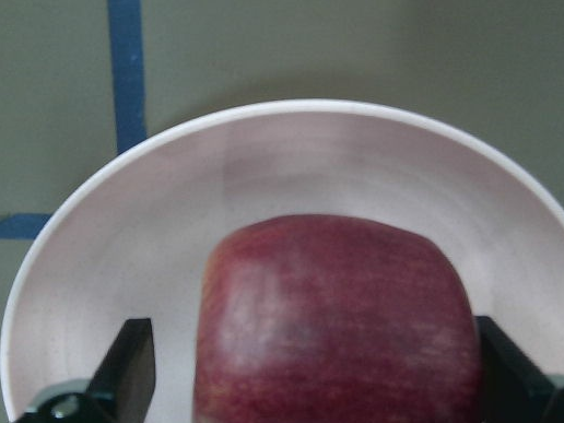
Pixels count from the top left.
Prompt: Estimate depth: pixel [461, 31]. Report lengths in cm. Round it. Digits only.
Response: 16

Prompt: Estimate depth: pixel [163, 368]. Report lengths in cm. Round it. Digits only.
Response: 19

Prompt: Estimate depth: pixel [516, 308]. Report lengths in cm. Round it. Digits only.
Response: 18

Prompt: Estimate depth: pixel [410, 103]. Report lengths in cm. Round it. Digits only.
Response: 16

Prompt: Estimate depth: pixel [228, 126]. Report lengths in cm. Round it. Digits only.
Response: 14

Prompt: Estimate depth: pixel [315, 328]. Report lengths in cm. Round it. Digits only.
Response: 11

